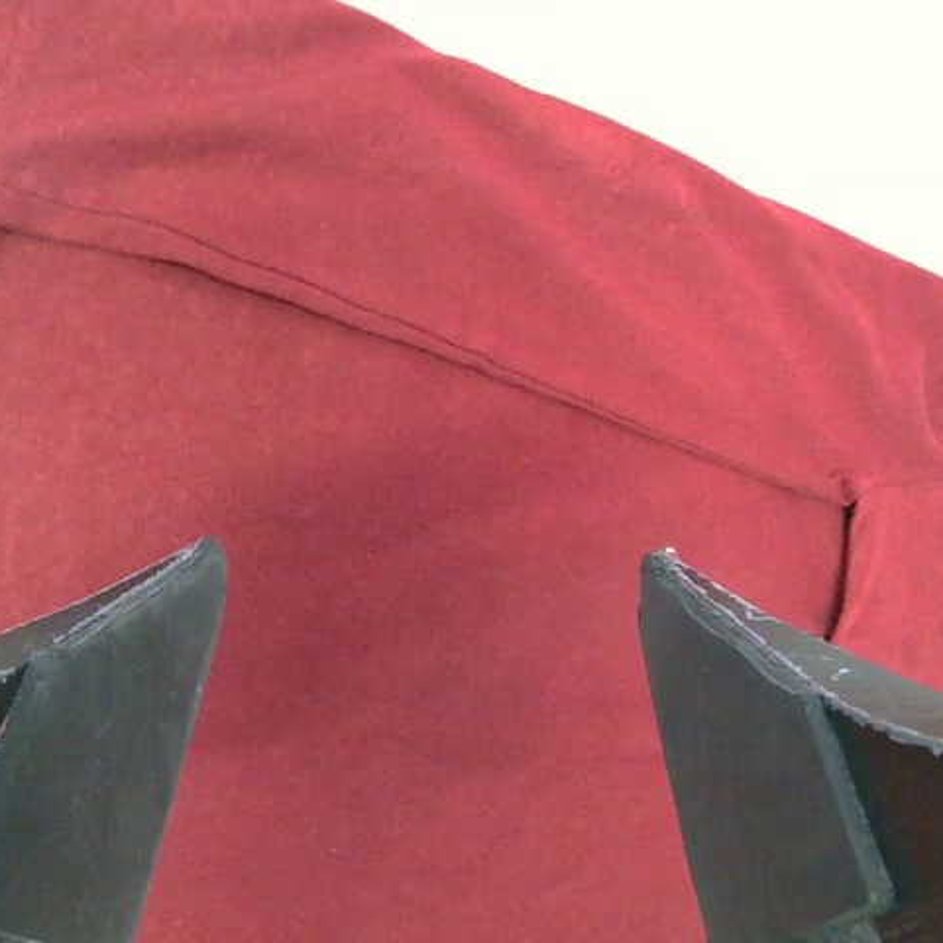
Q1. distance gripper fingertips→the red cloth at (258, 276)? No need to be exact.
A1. about 0.15 meters

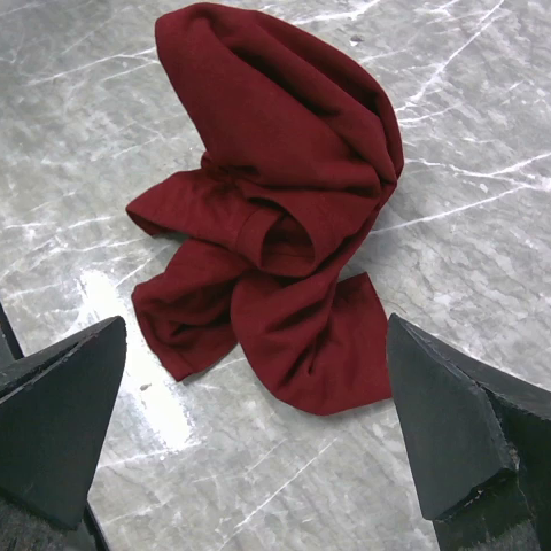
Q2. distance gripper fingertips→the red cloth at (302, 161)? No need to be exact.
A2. about 0.17 meters

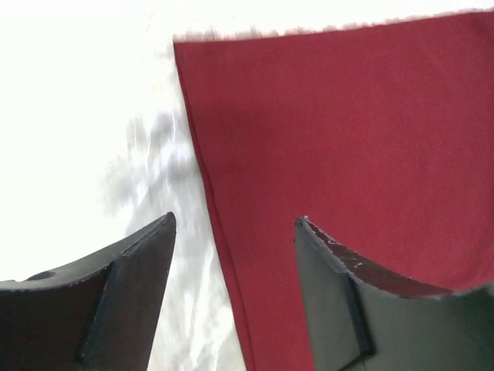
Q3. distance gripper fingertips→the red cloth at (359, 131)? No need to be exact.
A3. about 0.20 meters

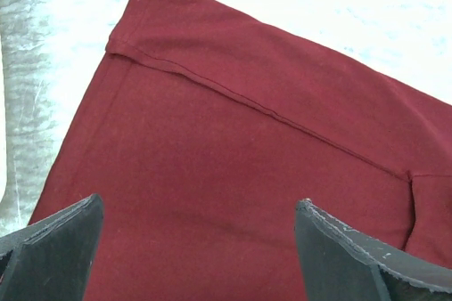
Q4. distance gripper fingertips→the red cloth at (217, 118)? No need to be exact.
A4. about 0.23 meters

